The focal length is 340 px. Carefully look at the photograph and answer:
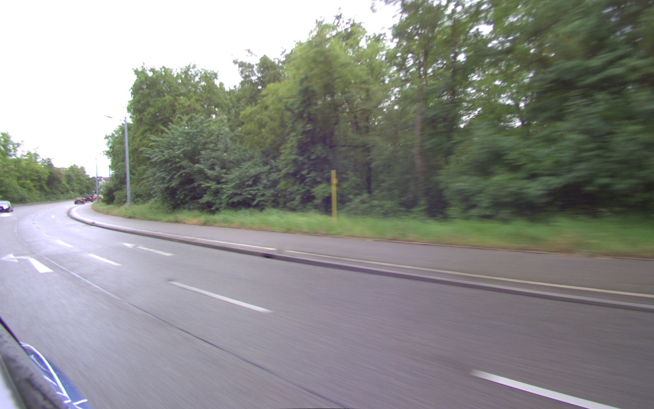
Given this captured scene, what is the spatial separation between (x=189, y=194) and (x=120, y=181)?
25.8 metres

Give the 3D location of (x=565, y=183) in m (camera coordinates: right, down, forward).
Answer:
(6.55, -0.51, 9.15)

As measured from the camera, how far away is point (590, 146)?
8566mm

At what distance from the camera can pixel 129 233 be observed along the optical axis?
1748cm

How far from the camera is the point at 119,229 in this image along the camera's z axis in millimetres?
19644

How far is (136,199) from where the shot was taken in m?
37.8

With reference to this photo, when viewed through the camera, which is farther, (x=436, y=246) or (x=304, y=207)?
(x=304, y=207)

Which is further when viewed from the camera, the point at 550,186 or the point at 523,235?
the point at 550,186

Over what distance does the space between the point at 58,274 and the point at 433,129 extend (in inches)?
582

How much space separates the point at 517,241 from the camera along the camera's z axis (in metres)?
8.31

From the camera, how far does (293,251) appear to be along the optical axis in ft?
30.4

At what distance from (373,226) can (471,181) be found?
3387 mm

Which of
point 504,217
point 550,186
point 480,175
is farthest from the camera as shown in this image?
point 480,175

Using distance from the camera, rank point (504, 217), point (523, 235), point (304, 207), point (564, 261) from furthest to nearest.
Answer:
point (304, 207) > point (504, 217) > point (523, 235) > point (564, 261)

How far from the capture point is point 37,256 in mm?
10895

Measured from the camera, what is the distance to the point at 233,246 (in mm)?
10912

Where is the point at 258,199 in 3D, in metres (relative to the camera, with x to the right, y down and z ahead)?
(-3.79, -0.21, 20.14)

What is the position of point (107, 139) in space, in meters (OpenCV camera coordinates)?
(-38.94, -11.29, 61.67)

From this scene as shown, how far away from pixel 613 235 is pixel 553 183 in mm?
2069

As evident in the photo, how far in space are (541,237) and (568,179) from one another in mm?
2229

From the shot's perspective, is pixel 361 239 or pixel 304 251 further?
pixel 361 239

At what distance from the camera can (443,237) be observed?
9.46 metres

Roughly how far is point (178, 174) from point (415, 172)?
17937 millimetres
